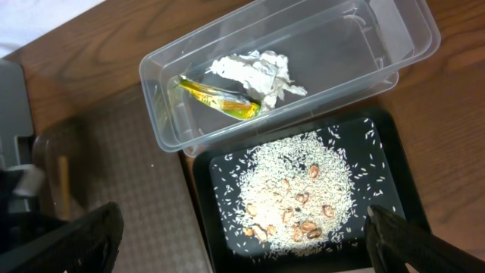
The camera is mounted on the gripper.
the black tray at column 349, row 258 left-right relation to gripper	right
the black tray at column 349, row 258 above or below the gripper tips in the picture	below
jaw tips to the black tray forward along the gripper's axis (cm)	16
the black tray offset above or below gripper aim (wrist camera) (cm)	21 down
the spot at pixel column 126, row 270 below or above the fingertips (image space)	below
